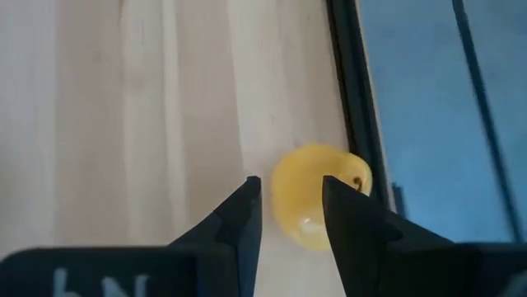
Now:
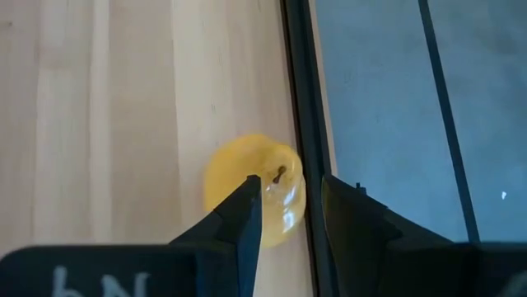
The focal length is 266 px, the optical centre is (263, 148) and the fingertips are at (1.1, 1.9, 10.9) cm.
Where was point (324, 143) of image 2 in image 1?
[378, 148]
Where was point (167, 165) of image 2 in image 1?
[233, 174]
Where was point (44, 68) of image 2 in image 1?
[127, 89]
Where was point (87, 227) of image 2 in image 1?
[169, 227]
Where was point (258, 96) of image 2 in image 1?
[312, 105]
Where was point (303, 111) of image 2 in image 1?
[355, 118]
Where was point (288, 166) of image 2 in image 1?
[362, 177]
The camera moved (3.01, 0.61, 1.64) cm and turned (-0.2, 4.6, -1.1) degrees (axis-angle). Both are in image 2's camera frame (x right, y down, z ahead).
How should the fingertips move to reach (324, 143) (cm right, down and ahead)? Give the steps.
In image 1: (378, 148)
Lens distortion: small
With the camera's turn undone = (378, 148) rotated by (0.2, -4.6, 1.1) degrees = (353, 149)
Disparity in x = 353 - 324 = 29 px
Pixels from centre = 353 - 263 = 90 px
Depth = (focal length × move right - pixels from centre × move ahead) / disparity = (266 × 3.01 - 90 × 1.64) / 29 = (800.66 - 147.6) / 29 = 653.06 / 29 = 22.5 cm
Right of the camera = (x - centre x) × depth / focal length = (324 - 263) × 22.5 / 266 = 5.2 cm
Down from the camera = (y - centre y) × depth / focal length = (143 - 148) × 22.5 / 266 = -0.4 cm
From the fingertips = (right, down, depth) - fingertips = (5.2, -0.4, 22.5) - (1.1, 1.9, 10.9) = (4.1, -2.3, 11.6) cm
Is that point where the fingertips would close? no
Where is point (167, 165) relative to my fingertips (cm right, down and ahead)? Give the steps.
In image 1: (233, 174)
Lens distortion: small
With the camera's turn undone = (233, 174) rotated by (0.2, -4.6, 1.1) degrees = (211, 173)
Disparity in x = 211 - 167 = 44 px
Pixels from centre = 211 - 263 = -52 px
Depth = (focal length × move right - pixels from centre × move ahead) / disparity = (266 × 3.01 - (-52) × 1.64) / 44 = (800.66 - (-85.28)) / 44 = 885.94 / 44 = 20.1 cm
Right of the camera = (x - centre x) × depth / focal length = (167 - 263) × 20.1 / 266 = -7.3 cm
Down from the camera = (y - centre y) × depth / focal length = (165 - 148) × 20.1 / 266 = 1.3 cm
From the fingertips = (right, down, depth) - fingertips = (-7.3, 1.3, 20.1) - (1.1, 1.9, 10.9) = (-8.4, -0.6, 9.2) cm
Is that point where the fingertips would close? no
